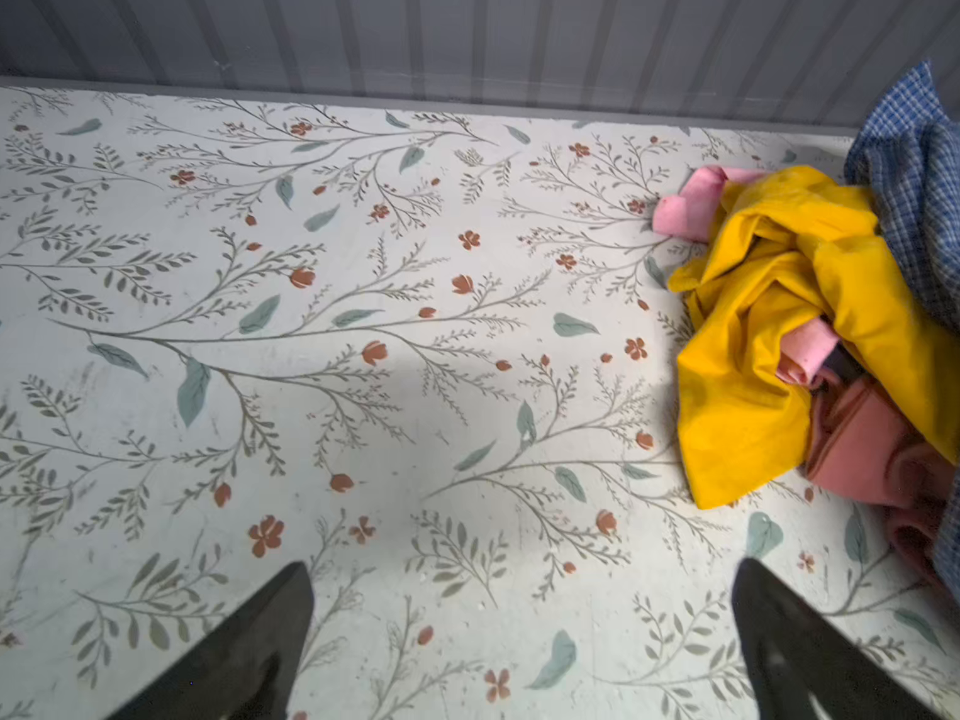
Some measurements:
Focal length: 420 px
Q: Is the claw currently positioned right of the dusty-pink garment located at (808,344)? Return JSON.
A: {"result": false}
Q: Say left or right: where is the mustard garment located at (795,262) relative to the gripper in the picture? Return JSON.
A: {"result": "right"}
